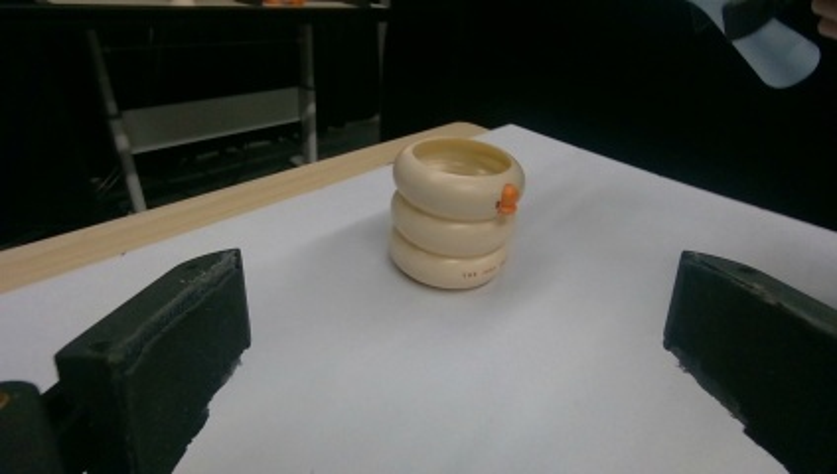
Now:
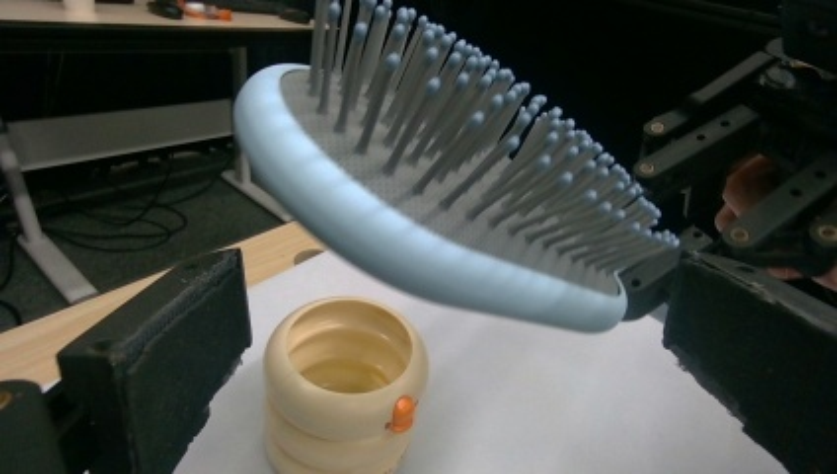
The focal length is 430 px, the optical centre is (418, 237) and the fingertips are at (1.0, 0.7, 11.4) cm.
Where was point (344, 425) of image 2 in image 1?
[463, 201]
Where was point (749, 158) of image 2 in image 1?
out of view
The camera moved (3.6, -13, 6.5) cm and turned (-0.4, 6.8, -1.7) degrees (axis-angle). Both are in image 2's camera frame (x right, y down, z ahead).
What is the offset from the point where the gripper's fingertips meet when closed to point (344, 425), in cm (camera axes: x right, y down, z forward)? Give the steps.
Same point in image 1: (463, 201)
Lens distortion: small
Corrected for the turn = (463, 201) rotated by (0.4, -6.8, 1.7) degrees = (413, 199)
Shift in y = 199 - 425 = -226 px
Pixels from centre = 199 - 237 = -38 px
Depth = (focal length × move down - pixels from centre × move ahead) / shift = (430 × (-13) - (-38) × 6.5) / (-226) = (-5590 - (-247)) / (-226) = -5343 / (-226) = 23.6 cm
Right of the camera = (x - centre x) × depth / focal length = (344 - 418) × 23.6 / 430 = -4.1 cm
Down from the camera = (y - centre y) × depth / focal length = (425 - 237) × 23.6 / 430 = 10.3 cm
From the fingertips = (right, down, depth) - fingertips = (-4.1, 10.3, 23.6) - (1.0, 0.7, 11.4) = (-5.1, 9.6, 12.2) cm
Would closing now pinch that exact spot? no
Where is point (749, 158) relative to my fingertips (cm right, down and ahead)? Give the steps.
Same point in image 1: out of view, so can't triangulate
Depth ≈ 17.3 cm
Right of the camera ≈ 13.5 cm
Down from the camera ≈ -3.2 cm
From the fingertips = (right, down, depth) - fingertips = (13.5, -3.2, 17.3) - (1.0, 0.7, 11.4) = (12.5, -3.9, 5.9) cm
Would closing now pinch that exact spot? no
